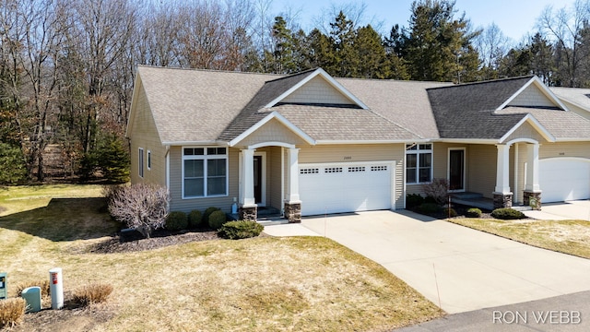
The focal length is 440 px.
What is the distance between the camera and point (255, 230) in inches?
551

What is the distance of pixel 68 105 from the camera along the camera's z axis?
3456 centimetres

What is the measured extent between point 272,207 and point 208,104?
5.06 m

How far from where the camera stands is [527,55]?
49.2 metres

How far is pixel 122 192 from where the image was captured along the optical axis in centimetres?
1572

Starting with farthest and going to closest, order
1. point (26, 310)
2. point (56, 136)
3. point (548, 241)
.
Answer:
point (56, 136)
point (548, 241)
point (26, 310)

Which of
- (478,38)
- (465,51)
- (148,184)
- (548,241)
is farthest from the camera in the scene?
(478,38)

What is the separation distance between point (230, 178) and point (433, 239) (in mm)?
7508

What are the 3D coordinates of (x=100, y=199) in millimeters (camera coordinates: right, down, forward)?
(-10471, 1807, 23766)

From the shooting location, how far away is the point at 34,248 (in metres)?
13.6

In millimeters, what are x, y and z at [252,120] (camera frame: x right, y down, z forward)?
(-1550, -1650, 16000)

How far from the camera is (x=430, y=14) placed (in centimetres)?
4559

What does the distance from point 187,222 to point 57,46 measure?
23.4 meters

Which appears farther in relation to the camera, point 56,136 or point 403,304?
point 56,136

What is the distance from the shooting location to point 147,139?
62.8 feet

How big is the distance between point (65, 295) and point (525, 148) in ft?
60.8

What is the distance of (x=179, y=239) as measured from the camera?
13.8m

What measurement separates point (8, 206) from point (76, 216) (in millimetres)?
4906

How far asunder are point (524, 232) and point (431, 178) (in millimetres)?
6358

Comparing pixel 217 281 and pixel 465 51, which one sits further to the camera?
pixel 465 51

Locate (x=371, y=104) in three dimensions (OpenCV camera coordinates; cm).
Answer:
(376, -303, 2186)

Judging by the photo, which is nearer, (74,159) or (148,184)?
(148,184)

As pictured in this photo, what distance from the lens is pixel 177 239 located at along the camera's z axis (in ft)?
45.4
